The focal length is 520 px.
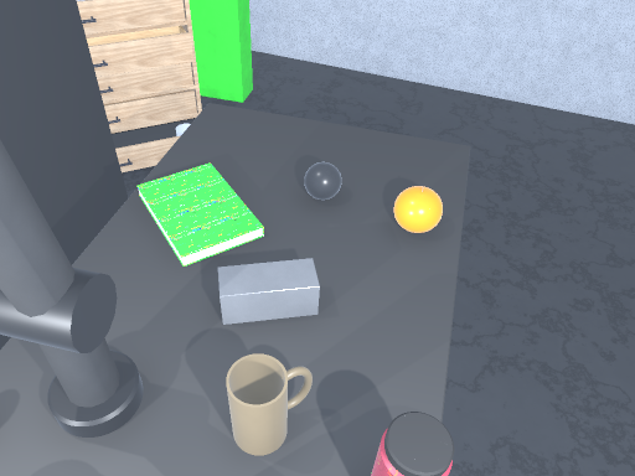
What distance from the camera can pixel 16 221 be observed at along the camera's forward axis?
15.57 inches

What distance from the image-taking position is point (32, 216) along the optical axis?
1.351 ft

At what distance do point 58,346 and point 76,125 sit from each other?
2.811 feet

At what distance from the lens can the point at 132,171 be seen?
2154 millimetres

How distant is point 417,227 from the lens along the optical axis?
0.858 m

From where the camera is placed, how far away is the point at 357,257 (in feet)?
2.771

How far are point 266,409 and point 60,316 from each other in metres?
0.219

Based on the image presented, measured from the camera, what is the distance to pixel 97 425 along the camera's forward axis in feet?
1.900

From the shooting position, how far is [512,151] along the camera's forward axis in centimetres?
238.4

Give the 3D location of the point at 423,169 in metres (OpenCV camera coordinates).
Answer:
(0.205, -0.133, 1.034)

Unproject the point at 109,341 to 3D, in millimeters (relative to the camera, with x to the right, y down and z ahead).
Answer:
(-285, 142, 699)

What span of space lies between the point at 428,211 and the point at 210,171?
0.401m

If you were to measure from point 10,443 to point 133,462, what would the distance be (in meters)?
0.150

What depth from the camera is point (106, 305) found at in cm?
52.4

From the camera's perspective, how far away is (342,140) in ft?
3.602

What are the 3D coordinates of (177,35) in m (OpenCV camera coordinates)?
(-0.511, -0.741, 1.922)

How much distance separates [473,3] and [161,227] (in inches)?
86.72
